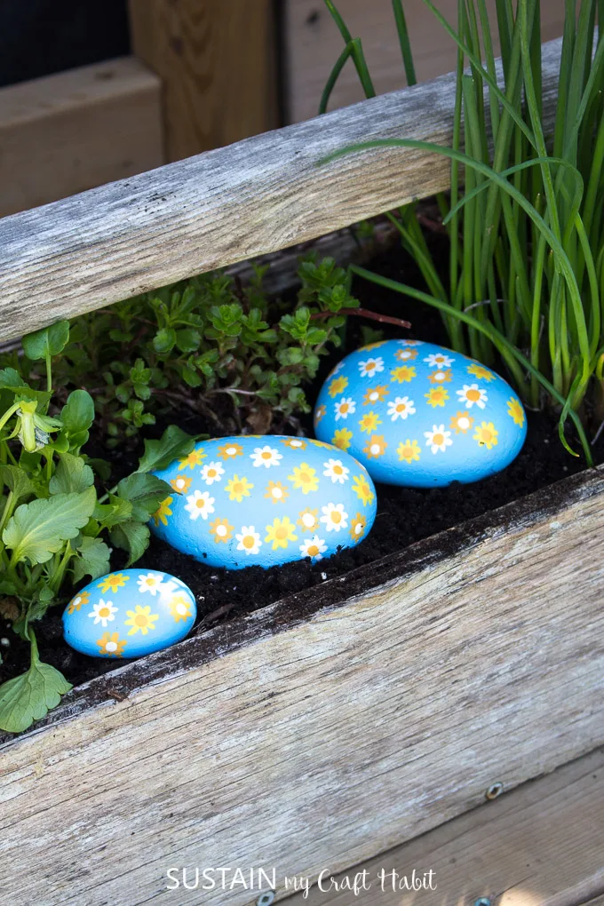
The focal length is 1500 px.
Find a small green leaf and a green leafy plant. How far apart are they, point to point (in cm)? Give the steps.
Small green leaf: at (166, 449), depth ~ 66.6 cm
Green leafy plant: at (205, 351), depth ~ 73.6 cm
Gap across the image ~ 5.0 cm
Depth gap = 73.6 - 66.6 = 7.0 cm
Straight-line distance = sqrt(gap across the image**2 + depth gap**2) = sqrt(5.0**2 + 7.0**2) = 8.6 cm
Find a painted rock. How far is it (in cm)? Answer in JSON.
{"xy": [265, 502], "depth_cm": 65.3}
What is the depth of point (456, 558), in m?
0.66
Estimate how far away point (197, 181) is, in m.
0.66
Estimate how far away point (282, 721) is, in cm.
65.3
